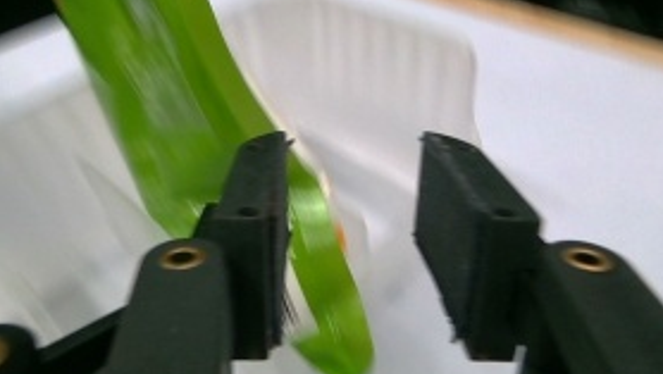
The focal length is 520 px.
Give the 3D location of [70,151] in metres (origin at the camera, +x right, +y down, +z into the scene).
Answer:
(-0.121, -0.017, 0.234)

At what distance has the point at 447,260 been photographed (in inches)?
3.50

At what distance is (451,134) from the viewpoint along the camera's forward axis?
0.25 m

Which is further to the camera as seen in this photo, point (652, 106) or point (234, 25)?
point (652, 106)

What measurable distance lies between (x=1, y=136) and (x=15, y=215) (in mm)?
41

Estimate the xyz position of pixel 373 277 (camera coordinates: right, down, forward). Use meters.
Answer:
(0.018, 0.040, 0.234)

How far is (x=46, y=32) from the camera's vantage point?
465mm

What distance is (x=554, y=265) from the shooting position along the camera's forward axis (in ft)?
0.23

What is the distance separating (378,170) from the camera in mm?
300

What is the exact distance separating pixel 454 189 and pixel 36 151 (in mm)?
203

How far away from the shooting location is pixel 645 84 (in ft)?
1.14

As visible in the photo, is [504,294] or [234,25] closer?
[504,294]

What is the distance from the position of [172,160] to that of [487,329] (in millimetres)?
115

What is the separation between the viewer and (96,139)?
0.24 metres

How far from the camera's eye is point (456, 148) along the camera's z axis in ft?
0.32

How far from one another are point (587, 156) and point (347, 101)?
14.1cm

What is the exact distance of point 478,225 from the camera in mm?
76

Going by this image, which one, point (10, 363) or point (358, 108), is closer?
point (10, 363)

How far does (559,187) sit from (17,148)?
0.878 ft

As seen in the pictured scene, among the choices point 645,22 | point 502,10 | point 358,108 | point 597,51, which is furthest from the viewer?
point 645,22

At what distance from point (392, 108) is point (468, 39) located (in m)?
0.17

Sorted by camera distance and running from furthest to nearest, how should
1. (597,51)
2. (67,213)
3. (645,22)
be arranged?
(645,22) → (597,51) → (67,213)

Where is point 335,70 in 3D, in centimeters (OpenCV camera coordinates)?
(0.2, -6.6, 29.1)
